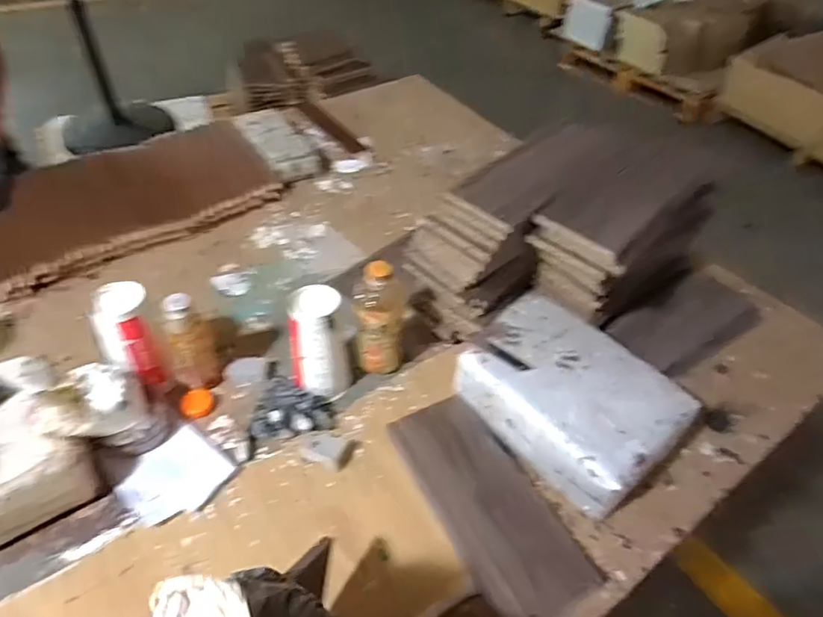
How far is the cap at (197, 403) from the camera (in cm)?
79.7
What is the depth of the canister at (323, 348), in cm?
77.9
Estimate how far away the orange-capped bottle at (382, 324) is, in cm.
80.8
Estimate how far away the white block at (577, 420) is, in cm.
76.9
